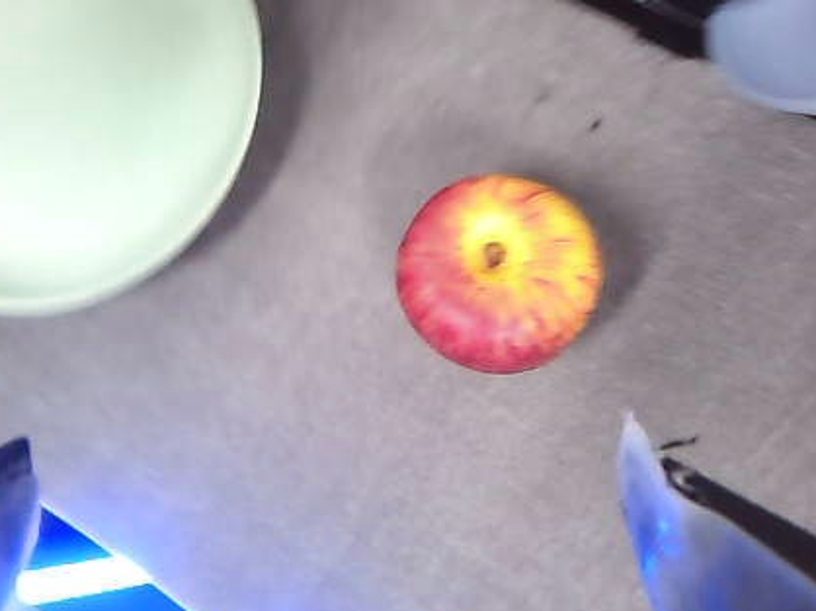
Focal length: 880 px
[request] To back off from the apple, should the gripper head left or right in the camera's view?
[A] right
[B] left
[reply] [B] left
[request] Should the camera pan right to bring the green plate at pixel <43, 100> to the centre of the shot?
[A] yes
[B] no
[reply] [B] no
